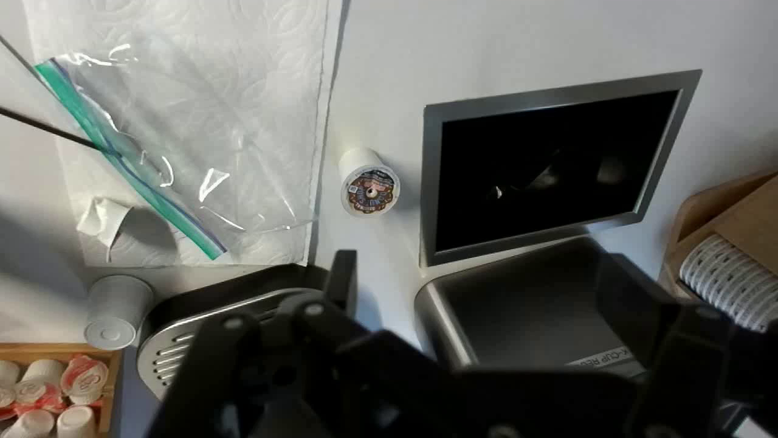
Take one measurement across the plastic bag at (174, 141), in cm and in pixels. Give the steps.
True span ≈ 9.2 cm
Edge pixels: (133, 188), (216, 94)
Apparent span = √((216 − 133)² + (188 − 94)²) = 125 px
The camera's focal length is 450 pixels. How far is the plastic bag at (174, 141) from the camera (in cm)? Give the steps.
Distance = focal length × true span ÷ apparent span = 450 × 9.2 ÷ 125 = 33.1 cm
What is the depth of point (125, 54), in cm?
29.1
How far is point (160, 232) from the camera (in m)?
0.373
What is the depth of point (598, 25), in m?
0.374
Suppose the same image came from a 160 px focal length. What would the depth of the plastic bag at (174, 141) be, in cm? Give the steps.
Distance = focal length × true span ÷ apparent span = 160 × 9.2 ÷ 125 = 11.8 cm
